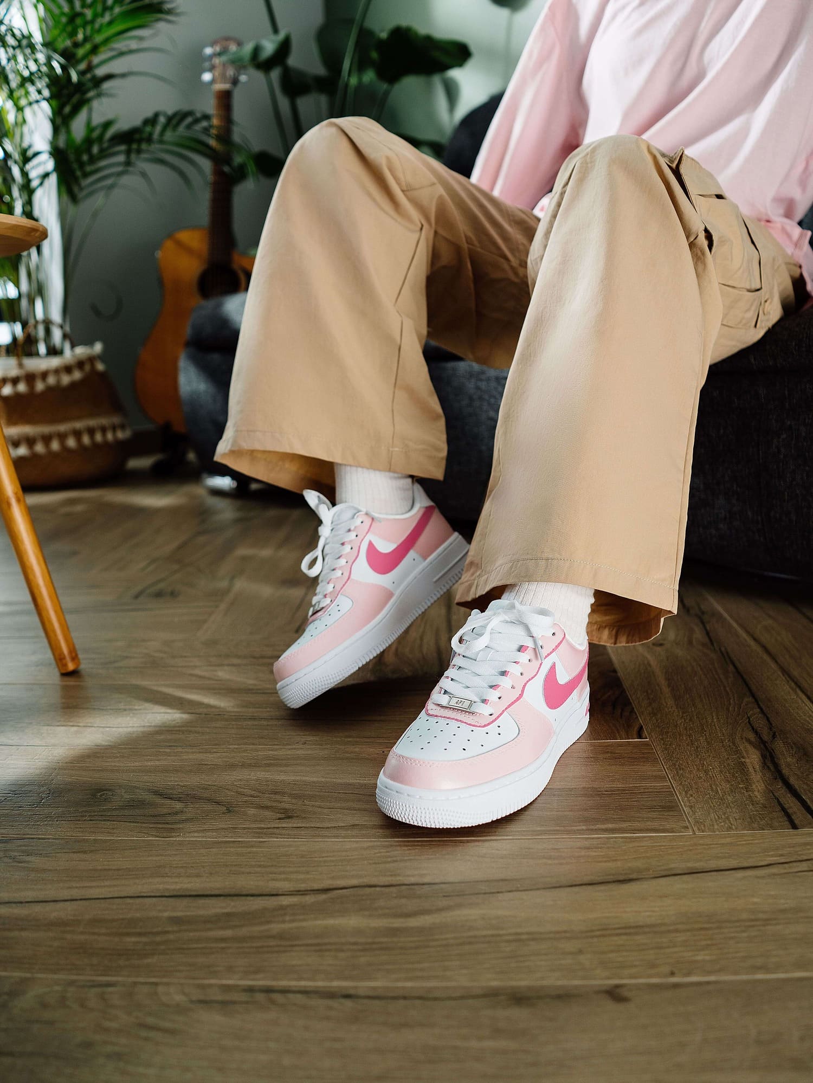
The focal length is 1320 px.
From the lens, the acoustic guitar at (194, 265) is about 3471 mm away.
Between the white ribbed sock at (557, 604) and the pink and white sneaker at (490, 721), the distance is 124 mm.
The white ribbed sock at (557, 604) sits 1174 mm from the camera.
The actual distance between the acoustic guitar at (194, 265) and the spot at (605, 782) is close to 2591 mm.
